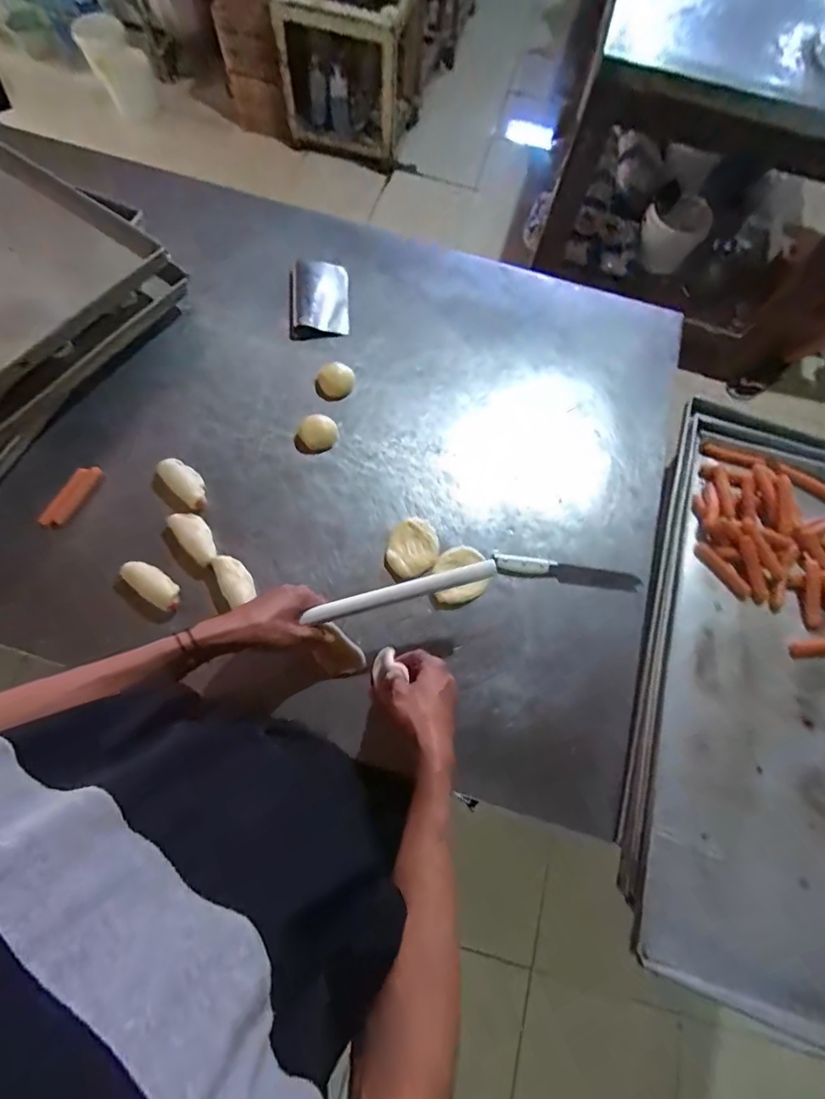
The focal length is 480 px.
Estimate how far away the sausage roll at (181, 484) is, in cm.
70.2
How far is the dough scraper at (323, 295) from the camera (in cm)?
84.8
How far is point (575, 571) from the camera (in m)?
0.689
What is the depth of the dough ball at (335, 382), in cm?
80.1
